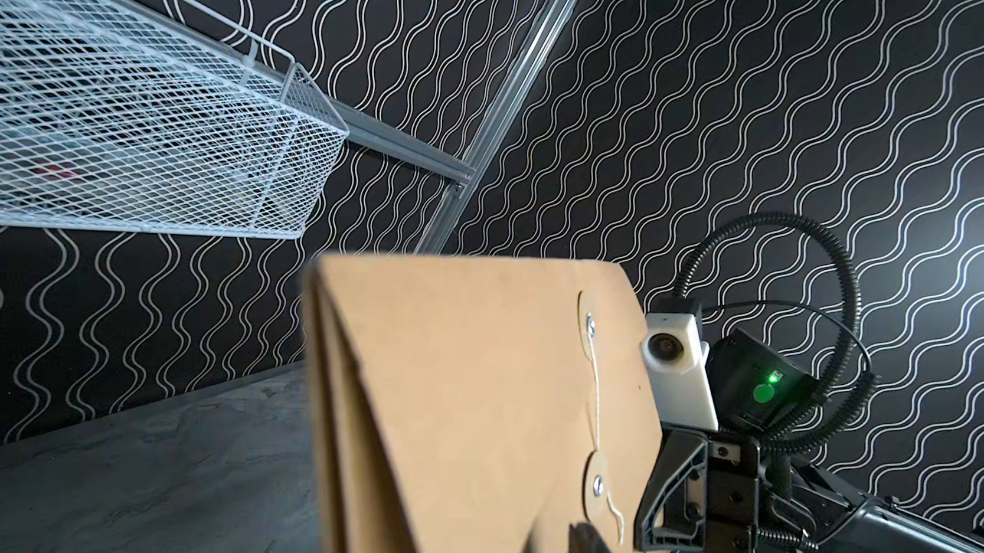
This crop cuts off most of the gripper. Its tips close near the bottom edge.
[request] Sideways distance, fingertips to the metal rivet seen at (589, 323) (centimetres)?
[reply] 3.5 centimetres right
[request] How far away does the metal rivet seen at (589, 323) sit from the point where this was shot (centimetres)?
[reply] approx. 17.3 centimetres
